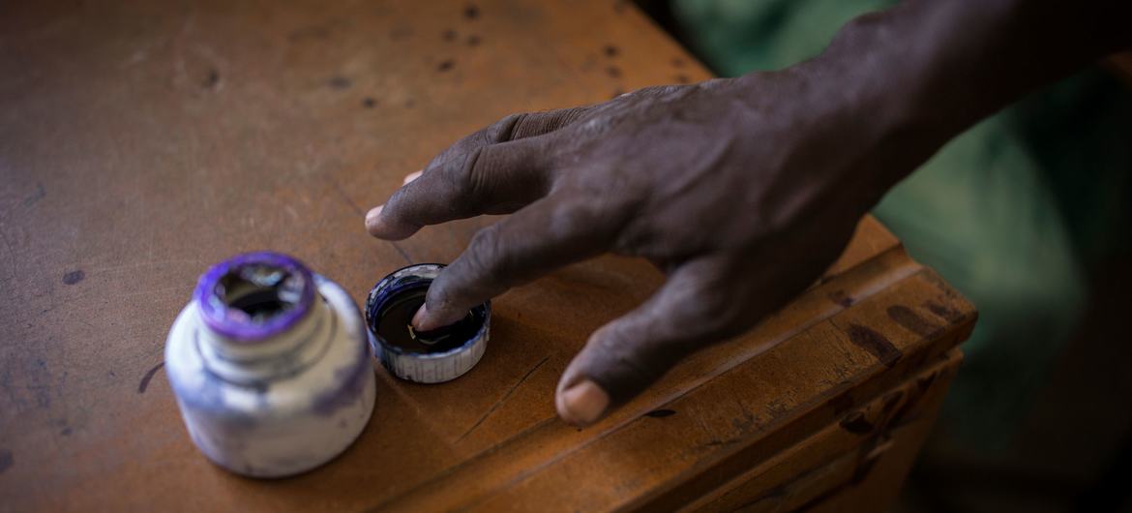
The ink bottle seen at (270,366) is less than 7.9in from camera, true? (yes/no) no
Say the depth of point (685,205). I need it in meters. 0.376m
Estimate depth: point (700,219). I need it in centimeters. 37.3cm
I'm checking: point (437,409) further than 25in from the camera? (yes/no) no
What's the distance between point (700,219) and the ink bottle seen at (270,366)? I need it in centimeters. 12.5cm
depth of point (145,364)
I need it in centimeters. 40.8cm
